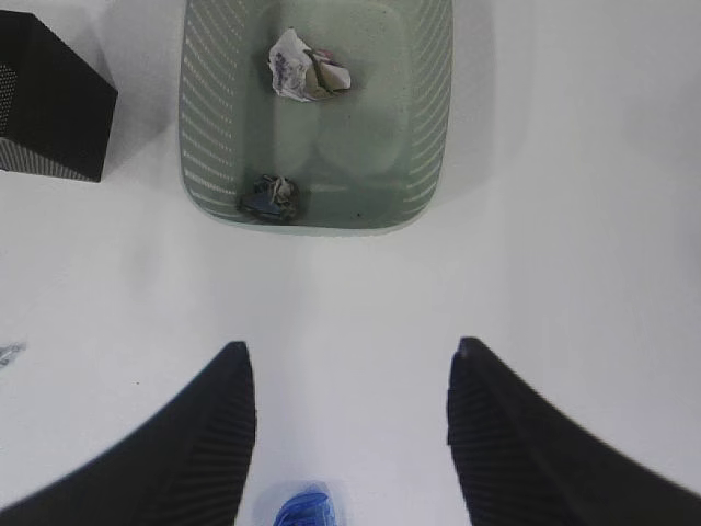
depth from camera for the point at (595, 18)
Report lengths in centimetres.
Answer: Depth: 41.3 centimetres.
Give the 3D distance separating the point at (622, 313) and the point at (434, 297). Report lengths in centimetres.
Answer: Close to 13.2 centimetres.
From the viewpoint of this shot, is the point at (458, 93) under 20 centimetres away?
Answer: nope
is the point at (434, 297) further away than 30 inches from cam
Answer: nope
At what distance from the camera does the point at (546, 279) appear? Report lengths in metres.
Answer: Approximately 0.384 metres.
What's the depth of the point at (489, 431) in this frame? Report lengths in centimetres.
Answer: That's 9.2 centimetres.
